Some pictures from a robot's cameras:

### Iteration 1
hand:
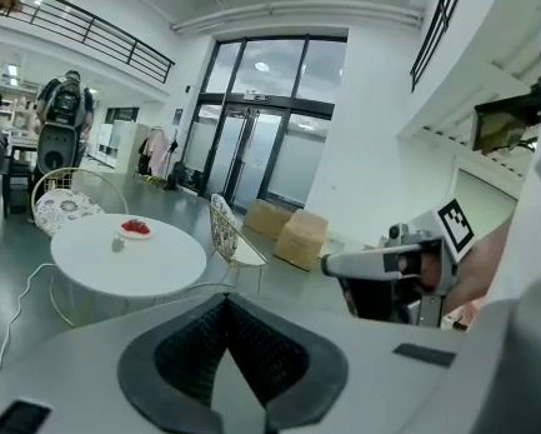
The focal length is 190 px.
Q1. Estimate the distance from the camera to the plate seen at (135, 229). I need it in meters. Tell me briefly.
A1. Close to 0.55 m.

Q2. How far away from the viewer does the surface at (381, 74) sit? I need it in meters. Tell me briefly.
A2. Depth: 2.84 m.

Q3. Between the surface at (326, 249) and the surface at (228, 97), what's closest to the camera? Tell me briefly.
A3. I'd say the surface at (326, 249).

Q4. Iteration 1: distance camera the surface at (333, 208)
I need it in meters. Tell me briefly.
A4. 3.40 m or so.


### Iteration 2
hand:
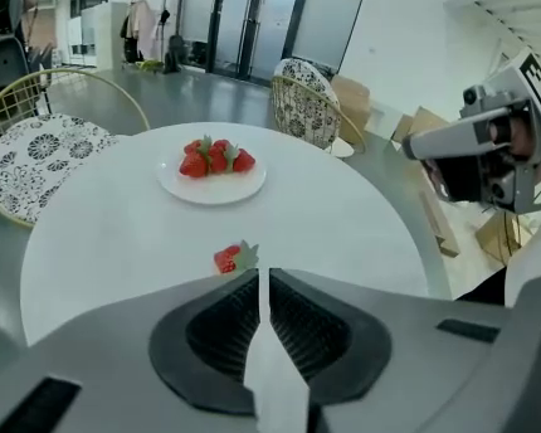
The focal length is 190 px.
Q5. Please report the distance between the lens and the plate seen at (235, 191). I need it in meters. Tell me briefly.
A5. It's about 0.23 m away.

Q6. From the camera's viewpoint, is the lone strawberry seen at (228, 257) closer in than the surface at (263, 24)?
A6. Yep.

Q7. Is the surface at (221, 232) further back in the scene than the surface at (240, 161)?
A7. Nope.

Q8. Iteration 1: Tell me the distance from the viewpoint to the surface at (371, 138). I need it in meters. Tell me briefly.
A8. That's 3.08 m.

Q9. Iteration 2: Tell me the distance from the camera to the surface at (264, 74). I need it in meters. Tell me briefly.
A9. 2.95 m or so.


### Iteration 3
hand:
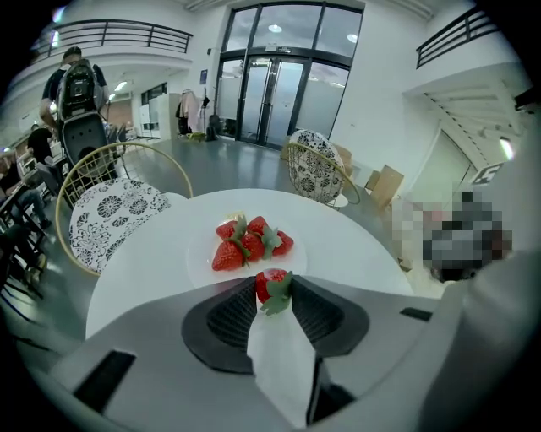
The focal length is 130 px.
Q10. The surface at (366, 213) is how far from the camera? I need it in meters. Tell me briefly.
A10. It's 1.86 m away.

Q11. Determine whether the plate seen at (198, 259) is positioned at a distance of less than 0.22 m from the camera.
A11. Yep.

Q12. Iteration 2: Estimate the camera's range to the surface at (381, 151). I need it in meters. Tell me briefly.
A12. It's 2.32 m away.

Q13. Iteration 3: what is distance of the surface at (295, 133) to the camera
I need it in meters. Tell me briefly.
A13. Looks like 0.56 m.

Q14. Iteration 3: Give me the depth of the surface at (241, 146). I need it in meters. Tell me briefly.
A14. Approximately 3.17 m.

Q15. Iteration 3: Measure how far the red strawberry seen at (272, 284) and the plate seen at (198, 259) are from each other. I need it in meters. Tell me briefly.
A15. I'd say 0.10 m.

